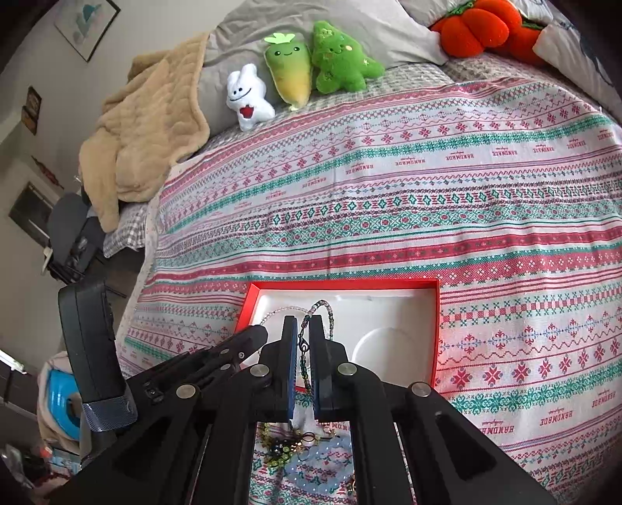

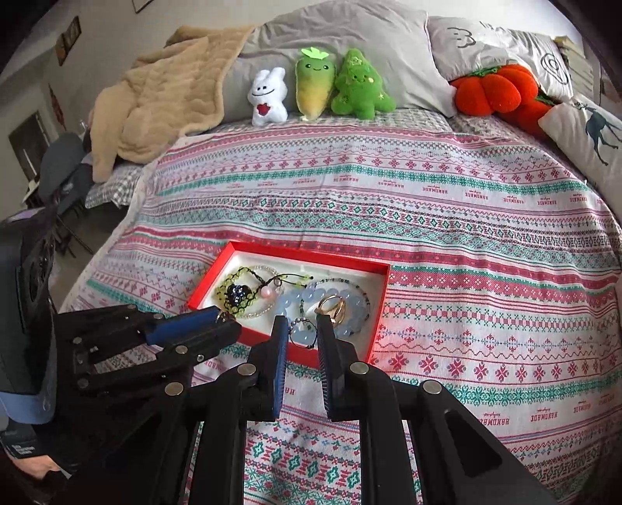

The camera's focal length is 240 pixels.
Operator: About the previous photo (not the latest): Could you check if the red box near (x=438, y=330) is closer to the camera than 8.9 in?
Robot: yes
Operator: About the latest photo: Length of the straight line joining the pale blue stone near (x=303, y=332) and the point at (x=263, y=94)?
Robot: Around 25.9 in.
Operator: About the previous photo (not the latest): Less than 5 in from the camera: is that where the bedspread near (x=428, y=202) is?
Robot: no
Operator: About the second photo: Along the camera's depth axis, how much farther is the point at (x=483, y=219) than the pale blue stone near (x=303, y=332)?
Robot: Depth difference is 2.8 in.
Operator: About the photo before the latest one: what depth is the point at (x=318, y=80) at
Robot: It's about 17.9 in away.
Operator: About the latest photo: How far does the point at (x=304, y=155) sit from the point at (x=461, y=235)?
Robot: The distance is about 12.1 in.
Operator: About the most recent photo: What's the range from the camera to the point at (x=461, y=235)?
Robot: Estimated at 10.2 in.
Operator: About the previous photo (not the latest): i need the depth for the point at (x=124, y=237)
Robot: The point at (x=124, y=237) sits about 33.1 in away.
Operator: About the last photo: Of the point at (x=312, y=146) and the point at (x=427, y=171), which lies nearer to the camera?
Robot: The point at (x=427, y=171) is closest.
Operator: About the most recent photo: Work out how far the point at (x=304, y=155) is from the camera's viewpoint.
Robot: The depth is 16.5 in.
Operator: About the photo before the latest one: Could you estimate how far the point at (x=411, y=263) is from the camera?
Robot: Close to 8.8 in.
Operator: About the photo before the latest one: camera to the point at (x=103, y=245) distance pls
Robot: Maybe 42.6 in.
